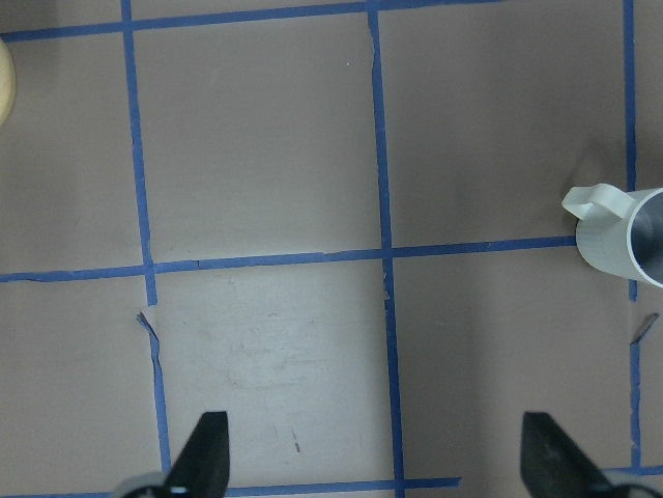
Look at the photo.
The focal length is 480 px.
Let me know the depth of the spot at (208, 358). Maybe 489 millimetres.
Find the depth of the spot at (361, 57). Somewhere near 463 millimetres.
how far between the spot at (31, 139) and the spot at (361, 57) Somewhere around 338 millimetres.
